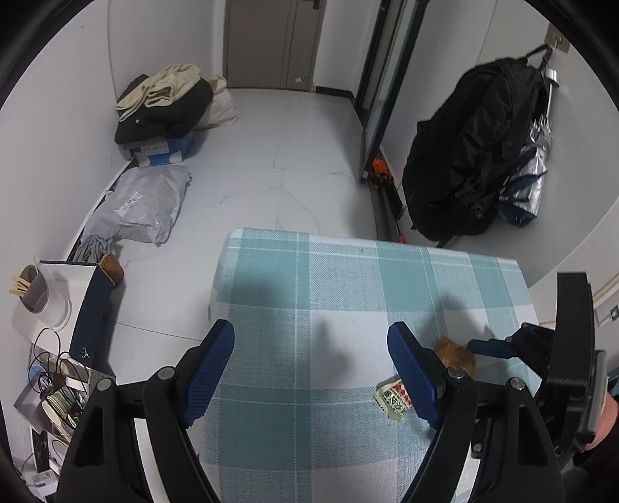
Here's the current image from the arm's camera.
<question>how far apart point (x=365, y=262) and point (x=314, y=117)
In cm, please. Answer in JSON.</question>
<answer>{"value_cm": 151.5}</answer>
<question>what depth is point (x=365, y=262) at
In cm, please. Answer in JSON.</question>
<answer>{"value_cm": 23.8}</answer>
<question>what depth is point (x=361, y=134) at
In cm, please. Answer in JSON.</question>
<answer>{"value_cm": 131.8}</answer>
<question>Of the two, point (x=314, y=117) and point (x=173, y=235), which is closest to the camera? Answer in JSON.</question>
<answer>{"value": "point (x=173, y=235)"}</answer>
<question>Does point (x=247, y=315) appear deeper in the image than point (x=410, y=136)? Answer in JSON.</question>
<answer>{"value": false}</answer>
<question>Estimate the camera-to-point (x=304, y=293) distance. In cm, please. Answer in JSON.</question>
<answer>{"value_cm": 21.1}</answer>
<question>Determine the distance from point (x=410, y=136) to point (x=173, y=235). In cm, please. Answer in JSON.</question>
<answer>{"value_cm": 94.5}</answer>
